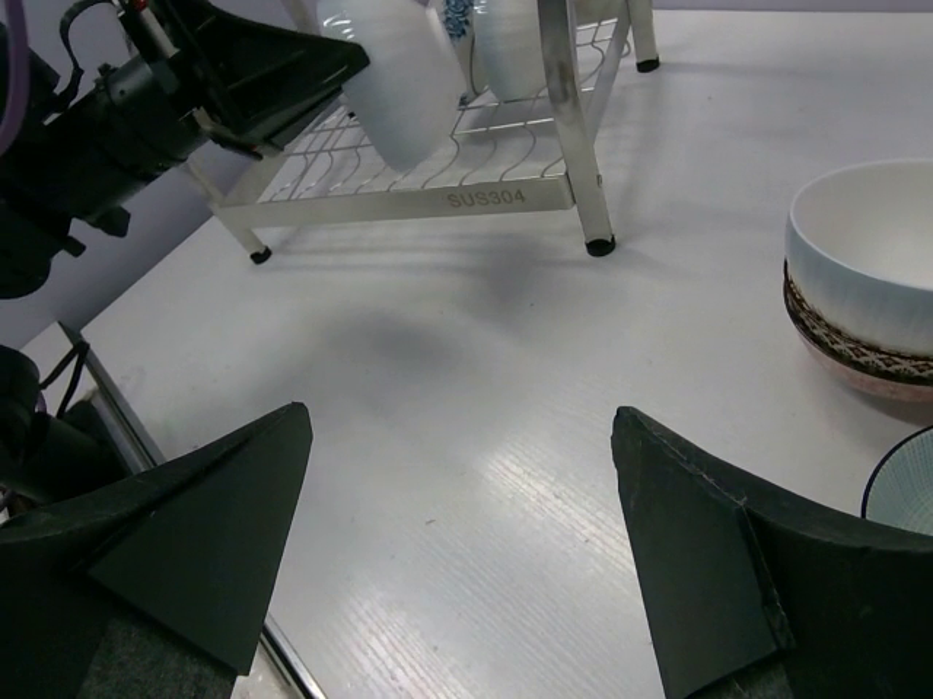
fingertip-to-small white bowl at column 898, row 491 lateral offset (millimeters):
right: 184
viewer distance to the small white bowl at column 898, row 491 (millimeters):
241
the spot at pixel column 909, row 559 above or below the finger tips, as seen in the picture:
below
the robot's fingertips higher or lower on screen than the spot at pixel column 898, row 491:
higher
